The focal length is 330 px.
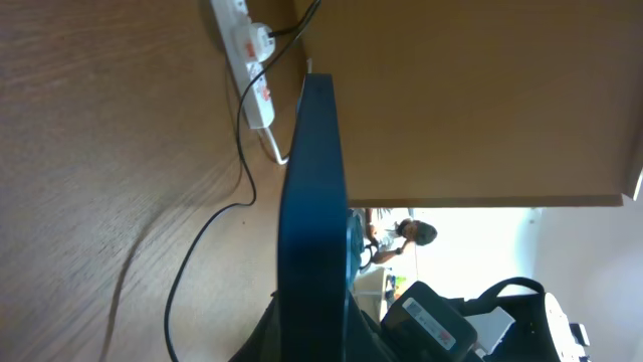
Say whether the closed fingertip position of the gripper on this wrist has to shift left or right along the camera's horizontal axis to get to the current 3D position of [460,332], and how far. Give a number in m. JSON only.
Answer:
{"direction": "right", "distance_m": 0.074}

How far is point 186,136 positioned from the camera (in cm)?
37.0

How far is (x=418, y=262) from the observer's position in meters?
2.83

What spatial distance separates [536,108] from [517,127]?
57 mm

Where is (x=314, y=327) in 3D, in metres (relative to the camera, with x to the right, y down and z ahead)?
(-0.001, 0.025, 0.057)

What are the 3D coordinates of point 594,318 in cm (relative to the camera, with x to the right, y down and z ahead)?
(224.3, 112.4, 266.2)

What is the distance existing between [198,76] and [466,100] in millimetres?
658

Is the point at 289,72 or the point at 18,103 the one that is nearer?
the point at 18,103

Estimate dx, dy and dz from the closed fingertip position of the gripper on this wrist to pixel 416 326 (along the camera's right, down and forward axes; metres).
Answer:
(0.053, 0.046, 0.084)

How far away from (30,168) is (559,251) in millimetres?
3160

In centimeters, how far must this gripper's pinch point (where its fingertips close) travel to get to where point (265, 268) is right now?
46.9

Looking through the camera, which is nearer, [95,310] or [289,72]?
[95,310]

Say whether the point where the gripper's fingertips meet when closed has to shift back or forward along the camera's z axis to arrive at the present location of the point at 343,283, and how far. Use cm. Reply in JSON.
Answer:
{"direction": "back", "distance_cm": 4.0}

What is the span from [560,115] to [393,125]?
394 millimetres

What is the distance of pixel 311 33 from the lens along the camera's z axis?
823 millimetres

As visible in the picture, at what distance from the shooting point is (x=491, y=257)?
2690 mm

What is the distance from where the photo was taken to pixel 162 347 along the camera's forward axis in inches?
12.35

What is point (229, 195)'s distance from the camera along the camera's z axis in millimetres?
450

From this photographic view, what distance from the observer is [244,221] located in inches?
19.12

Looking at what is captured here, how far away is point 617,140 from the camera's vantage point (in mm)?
770

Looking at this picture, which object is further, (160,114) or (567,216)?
(567,216)

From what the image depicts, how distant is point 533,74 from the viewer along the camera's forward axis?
74.6 centimetres

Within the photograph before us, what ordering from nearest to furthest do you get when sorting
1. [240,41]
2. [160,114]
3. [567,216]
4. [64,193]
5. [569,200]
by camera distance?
1. [64,193]
2. [160,114]
3. [240,41]
4. [569,200]
5. [567,216]

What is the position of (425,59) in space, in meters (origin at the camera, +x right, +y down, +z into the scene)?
(0.249, -0.295, 0.786)

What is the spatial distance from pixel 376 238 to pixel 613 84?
207.1 cm

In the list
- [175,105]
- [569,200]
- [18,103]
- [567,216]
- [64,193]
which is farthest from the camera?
[567,216]

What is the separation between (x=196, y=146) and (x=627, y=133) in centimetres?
94.5
